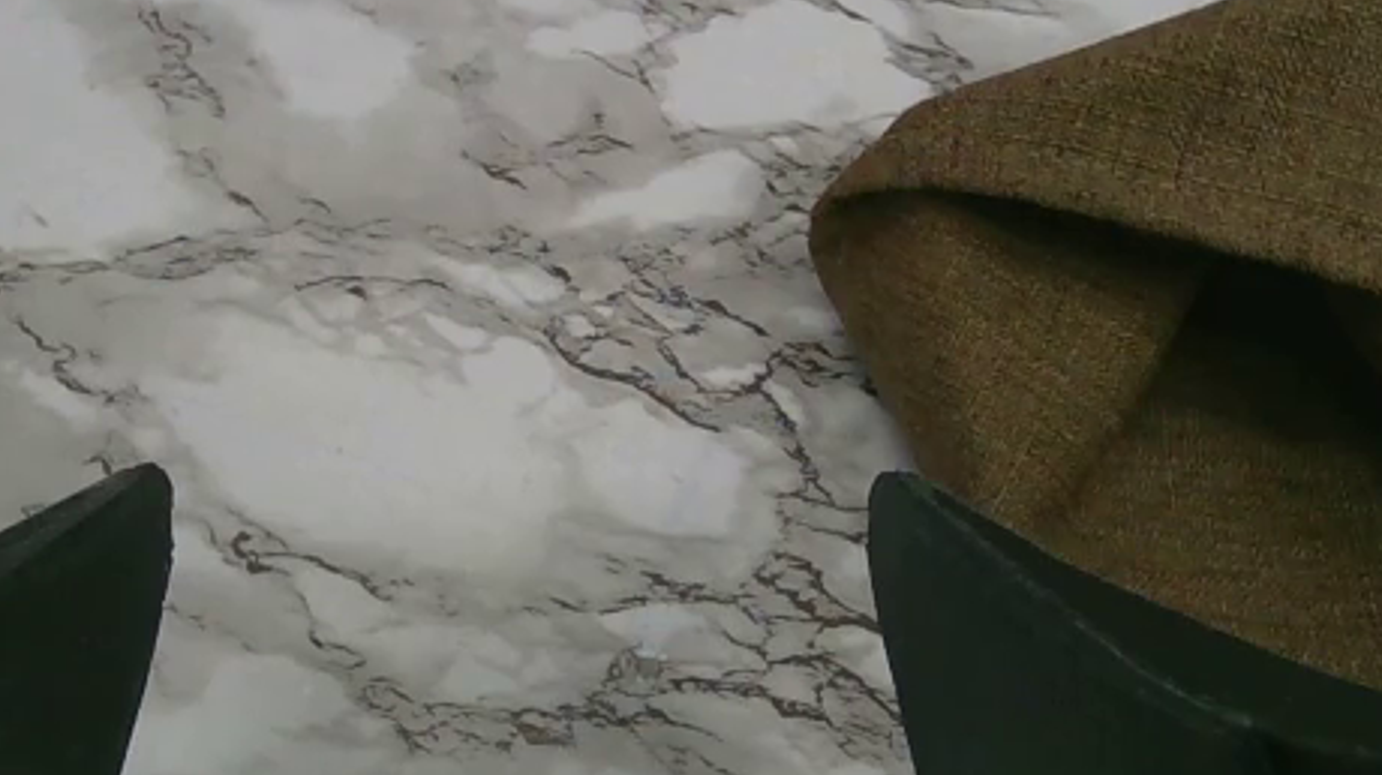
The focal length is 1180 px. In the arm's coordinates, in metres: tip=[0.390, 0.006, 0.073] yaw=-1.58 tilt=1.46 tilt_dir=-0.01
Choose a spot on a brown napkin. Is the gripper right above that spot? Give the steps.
Brown napkin: pixel (1176, 283)
Going straight down, the gripper lands at: (533, 654)
Error right in the picture ~ 0.106 m
Error up in the picture ~ 0.047 m
Picture right, in the arm's axes = (cos(yaw), sin(yaw)) = (cos(-1.58), sin(-1.58)) = (-0.009, -1.000)
Picture up, in the arm's axes = (-sin(yaw), cos(yaw)) = (1.000, -0.009)
Move = error right * picture right + error up * picture up = 0.106 * (-0.009, -1.000) + 0.047 * (1.000, -0.009) = (0.046, -0.106) m
New position = tip + move = (0.390, 0.006) + (0.046, -0.106) = (0.436, -0.100) m
Distance to move = sqrt(0.046**2 + (-0.106)**2) = 0.116 m
Lined up (within 0.02 m)? 0.116 >= 0.02, so no
